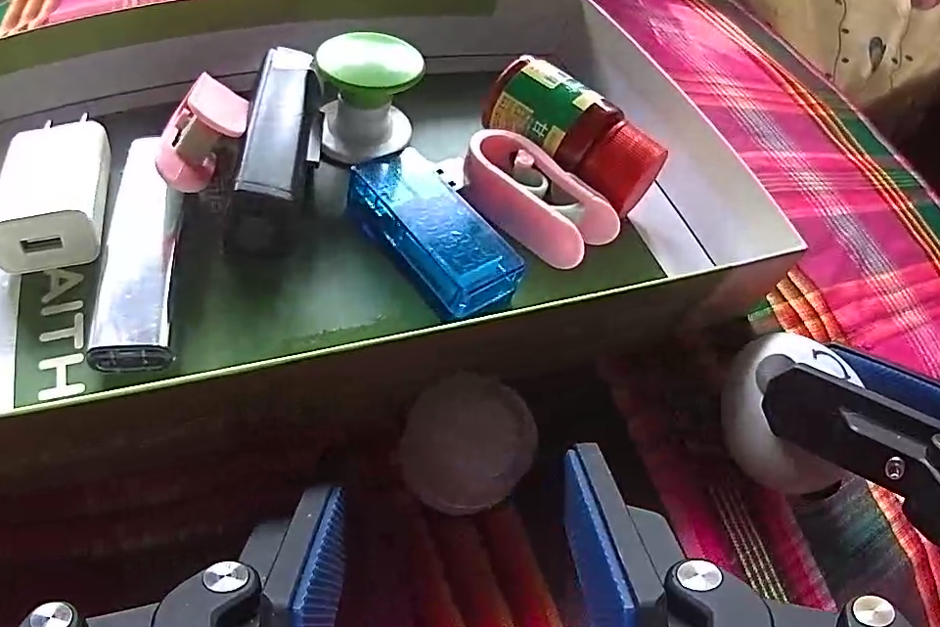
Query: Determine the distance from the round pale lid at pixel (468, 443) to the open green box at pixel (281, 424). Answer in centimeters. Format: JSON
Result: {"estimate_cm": 3.9}
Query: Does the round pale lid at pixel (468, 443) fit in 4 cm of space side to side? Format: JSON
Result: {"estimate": true}
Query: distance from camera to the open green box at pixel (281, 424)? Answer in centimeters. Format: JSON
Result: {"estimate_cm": 12.0}
